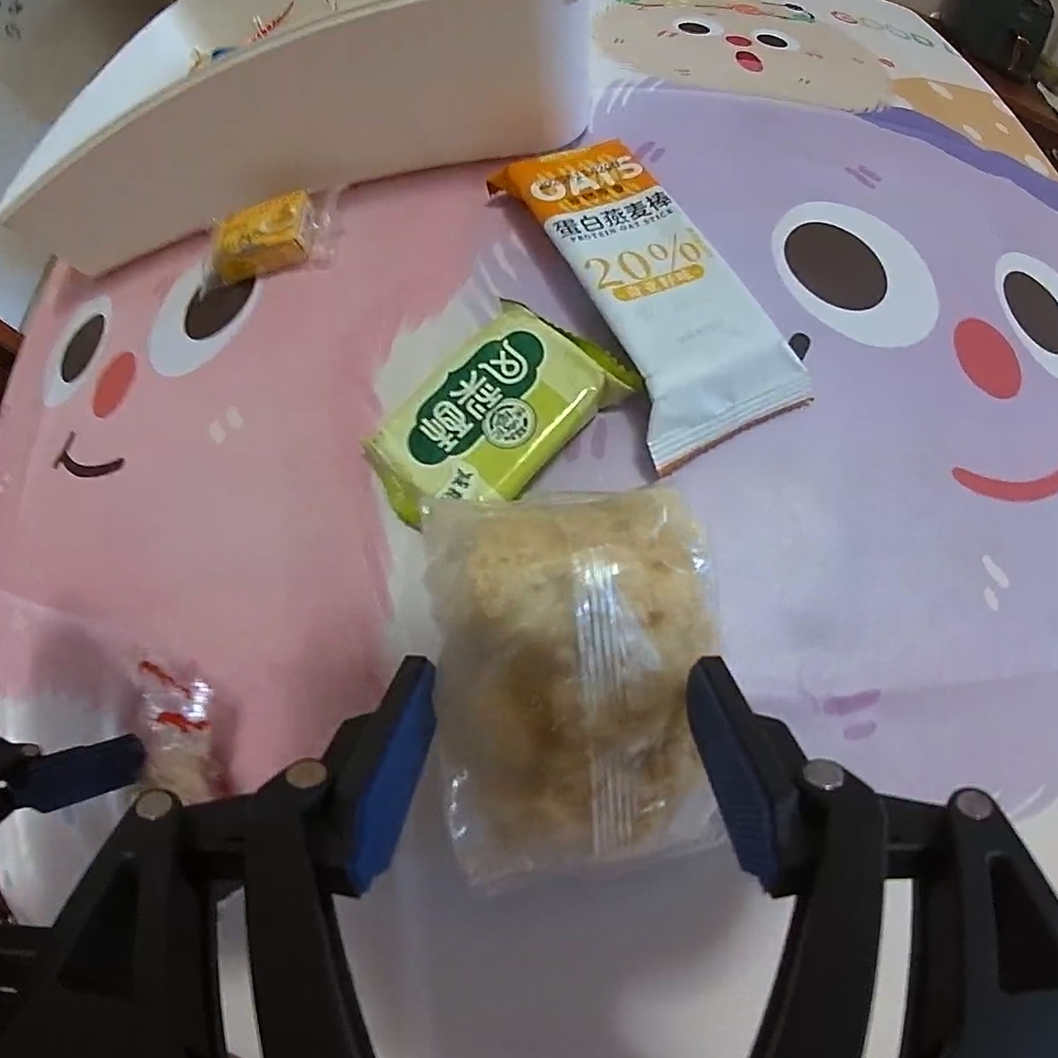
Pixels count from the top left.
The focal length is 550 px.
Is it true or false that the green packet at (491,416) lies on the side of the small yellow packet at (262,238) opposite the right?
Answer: false
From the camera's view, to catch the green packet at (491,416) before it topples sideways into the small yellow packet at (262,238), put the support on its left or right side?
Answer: left
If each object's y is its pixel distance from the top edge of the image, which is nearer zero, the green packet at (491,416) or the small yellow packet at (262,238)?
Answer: the small yellow packet
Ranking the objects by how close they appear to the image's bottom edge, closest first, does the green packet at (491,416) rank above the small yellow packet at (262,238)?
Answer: yes
